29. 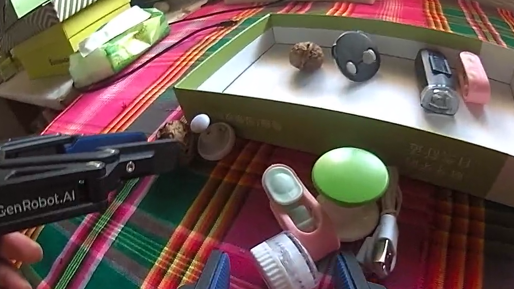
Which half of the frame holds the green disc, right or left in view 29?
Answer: Right.
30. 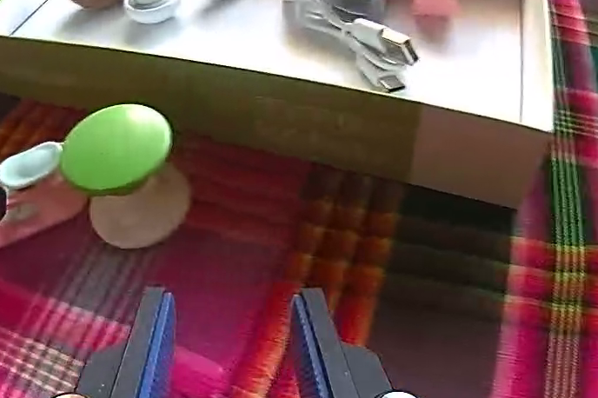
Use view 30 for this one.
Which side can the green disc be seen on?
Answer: Left.
